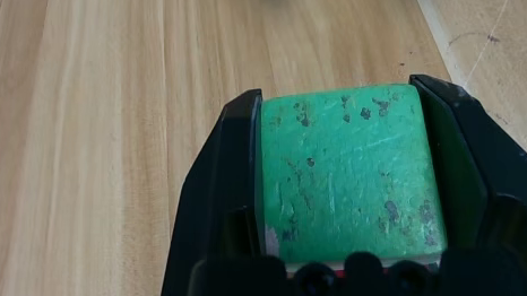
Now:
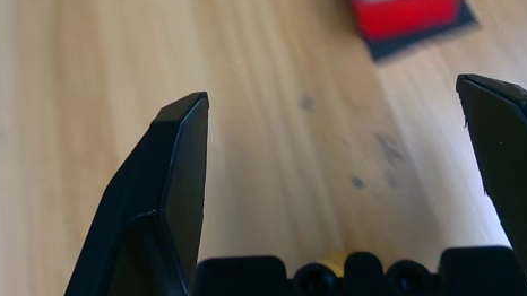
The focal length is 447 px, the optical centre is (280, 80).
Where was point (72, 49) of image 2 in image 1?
out of view
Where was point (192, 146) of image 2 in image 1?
on the gripper
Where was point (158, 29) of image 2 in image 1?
[79, 224]
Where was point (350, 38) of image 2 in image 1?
hidden
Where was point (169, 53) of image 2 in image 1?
[83, 259]
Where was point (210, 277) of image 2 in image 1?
on the gripper
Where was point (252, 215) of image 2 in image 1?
out of view
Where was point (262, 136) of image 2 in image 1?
out of view
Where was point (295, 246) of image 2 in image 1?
out of view
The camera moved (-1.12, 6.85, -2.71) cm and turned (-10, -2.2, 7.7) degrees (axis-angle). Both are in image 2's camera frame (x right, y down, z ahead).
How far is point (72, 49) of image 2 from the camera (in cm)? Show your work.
Same point in image 1: out of view, so can't triangulate
Depth ~ 25.5 cm
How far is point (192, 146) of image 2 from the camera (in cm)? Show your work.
Same point in image 1: it moves with the camera, so can't triangulate
Depth ~ 10.5 cm
